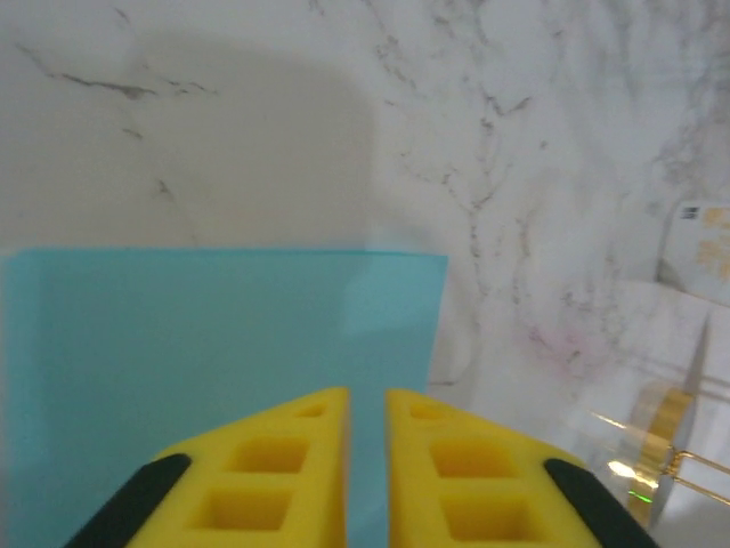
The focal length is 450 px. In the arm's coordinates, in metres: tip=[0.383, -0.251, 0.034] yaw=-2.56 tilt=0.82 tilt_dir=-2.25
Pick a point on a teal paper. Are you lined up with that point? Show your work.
Teal paper: pixel (138, 351)
Going straight down, the gripper lands at: (306, 374)
Error right in the picture ≈ -0.037 m
Error up in the picture ≈ 0.018 m
Picture right, in the arm's axes = (cos(yaw), sin(yaw)) = (cos(-2.56), sin(-2.56)) = (-0.836, -0.549)
Picture up, in the arm's axes = (-sin(yaw), cos(yaw)) = (0.549, -0.836)
Move = error right × picture right + error up × picture up = -0.037 × (-0.836, -0.549) + 0.018 × (0.549, -0.836) = (0.041, 0.005) m
Goal = tip + move = (0.383, -0.251) + (0.041, 0.005) = (0.424, -0.246) m
Length of the move = √(0.041² + 0.005²) = 0.041 m
Lined up (within 0.02 m)? 0.041 ≥ 0.02, so no
